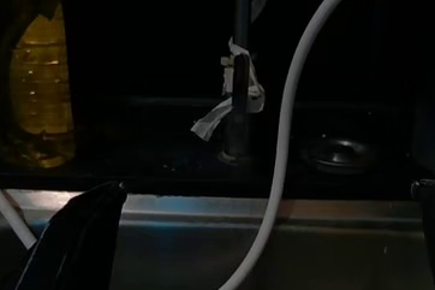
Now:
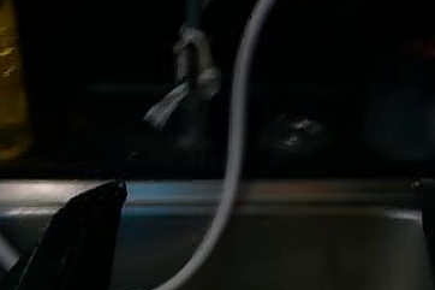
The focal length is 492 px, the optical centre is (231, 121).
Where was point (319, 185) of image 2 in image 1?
[364, 206]
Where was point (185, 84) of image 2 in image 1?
[230, 100]
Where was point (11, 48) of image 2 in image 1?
[59, 58]
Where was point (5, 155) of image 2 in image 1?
[48, 164]
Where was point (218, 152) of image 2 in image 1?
[260, 168]
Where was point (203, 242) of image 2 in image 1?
[244, 260]
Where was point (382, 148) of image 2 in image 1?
[430, 170]
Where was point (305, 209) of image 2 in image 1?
[350, 231]
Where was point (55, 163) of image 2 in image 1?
[98, 173]
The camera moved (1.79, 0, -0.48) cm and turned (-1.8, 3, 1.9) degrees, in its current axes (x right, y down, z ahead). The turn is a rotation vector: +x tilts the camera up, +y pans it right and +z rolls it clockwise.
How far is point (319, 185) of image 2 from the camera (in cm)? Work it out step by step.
Same point in image 1: (364, 206)
Lens distortion: small
With the camera's turn undone = (364, 206) rotated by (1.8, -3, -1.9) degrees = (339, 185)
Shift in x = 339 - 319 = 20 px
Pixels from centre = 339 - 231 = 108 px
Depth = (focal length * move right - pixels from centre * move ahead) / shift = (492 * 1.79 - 108 * (-0.48)) / 20 = (880.68 - (-51.84)) / 20 = 932.52 / 20 = 46.6 cm
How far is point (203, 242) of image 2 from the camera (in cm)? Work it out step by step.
Same point in image 1: (244, 260)
Lens distortion: small
With the camera's turn undone = (244, 260) rotated by (1.8, -3, -1.9) degrees = (223, 243)
Shift in x = 223 - 203 = 20 px
Pixels from centre = 223 - 231 = -8 px
Depth = (focal length * move right - pixels from centre * move ahead) / shift = (492 * 1.79 - (-8) * (-0.48)) / 20 = (880.68 - 3.84) / 20 = 876.84 / 20 = 43.8 cm
